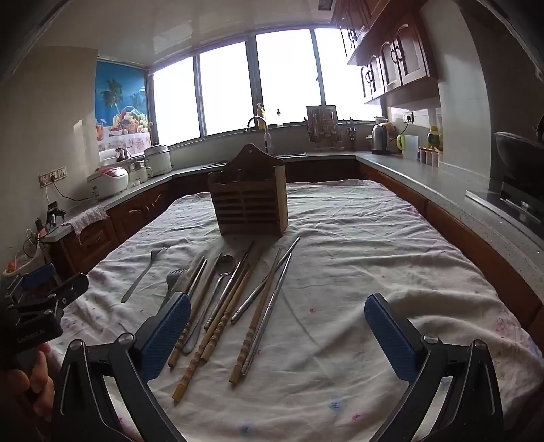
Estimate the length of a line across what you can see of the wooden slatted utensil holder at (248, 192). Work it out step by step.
Actual size ≈ 19.3 cm
Opposite edges: (244, 145), (250, 234)
Apparent size = √((250 − 244)² + (234 − 145)²) = 89 px
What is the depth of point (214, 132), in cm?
206.7
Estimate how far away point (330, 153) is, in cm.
143.1
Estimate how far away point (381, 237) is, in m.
0.364
